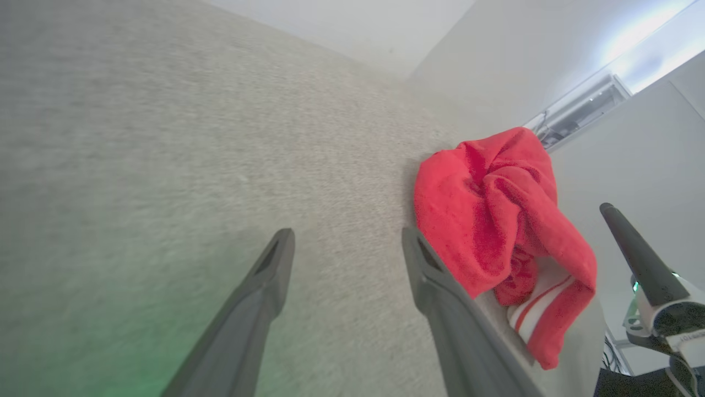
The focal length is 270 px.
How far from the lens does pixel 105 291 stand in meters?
0.096

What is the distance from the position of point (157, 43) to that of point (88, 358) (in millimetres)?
183

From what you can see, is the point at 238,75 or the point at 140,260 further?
the point at 238,75

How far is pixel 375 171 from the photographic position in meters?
0.232

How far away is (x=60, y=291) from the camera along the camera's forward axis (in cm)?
8.9

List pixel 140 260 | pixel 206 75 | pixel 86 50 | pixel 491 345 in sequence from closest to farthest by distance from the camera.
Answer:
pixel 491 345, pixel 140 260, pixel 86 50, pixel 206 75

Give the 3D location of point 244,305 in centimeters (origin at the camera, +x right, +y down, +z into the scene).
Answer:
(-2.7, 2.9, 6.8)

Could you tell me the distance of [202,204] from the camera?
0.436ft

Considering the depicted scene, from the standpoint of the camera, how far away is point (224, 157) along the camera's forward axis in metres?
0.154

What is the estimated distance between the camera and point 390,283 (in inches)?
7.02

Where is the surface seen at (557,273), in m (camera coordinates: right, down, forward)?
(0.155, 0.063, 0.195)

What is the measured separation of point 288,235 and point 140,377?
2.81 inches

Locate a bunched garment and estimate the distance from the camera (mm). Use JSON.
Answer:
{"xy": [496, 221], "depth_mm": 192}

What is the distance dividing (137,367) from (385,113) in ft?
0.947

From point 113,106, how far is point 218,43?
0.109 meters

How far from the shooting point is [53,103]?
0.118m

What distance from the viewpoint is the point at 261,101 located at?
0.199 m

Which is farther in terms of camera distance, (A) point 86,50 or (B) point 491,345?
(A) point 86,50
